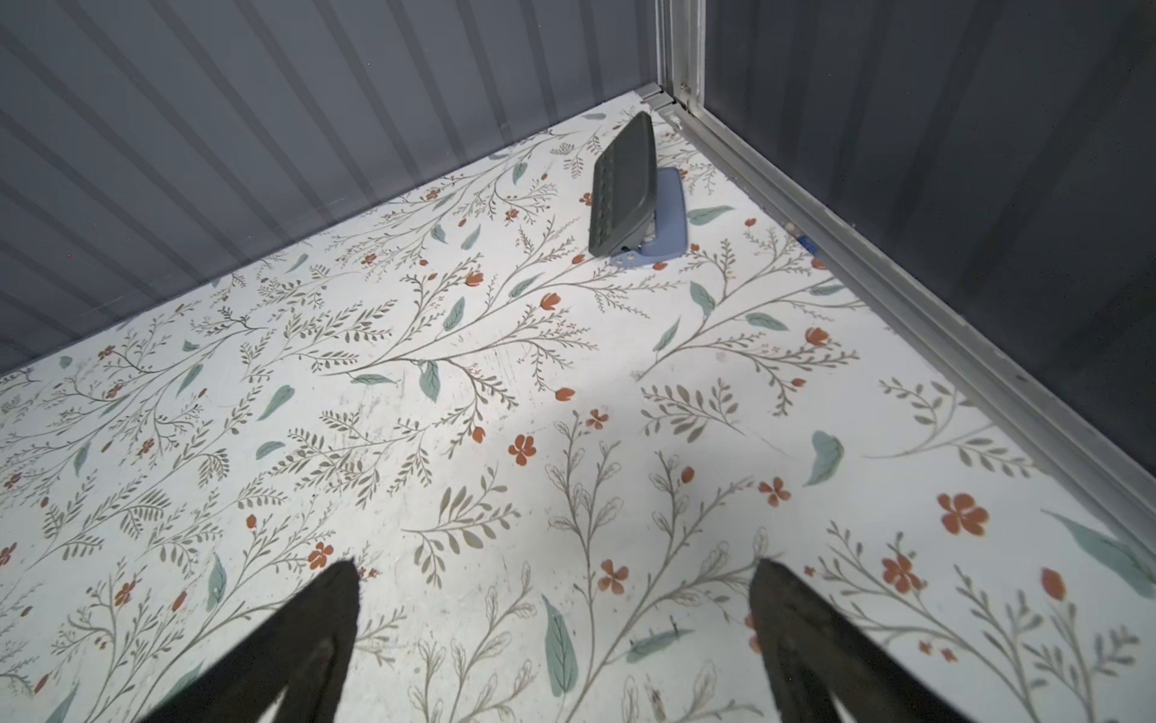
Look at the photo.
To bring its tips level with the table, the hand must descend 106 mm.
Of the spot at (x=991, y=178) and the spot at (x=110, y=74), the spot at (x=991, y=178) is lower.
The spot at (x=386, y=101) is 70 mm above the table.
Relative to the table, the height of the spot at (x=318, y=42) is 131 mm.
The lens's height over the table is 209 mm.
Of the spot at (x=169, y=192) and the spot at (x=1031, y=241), the spot at (x=169, y=192) is higher.
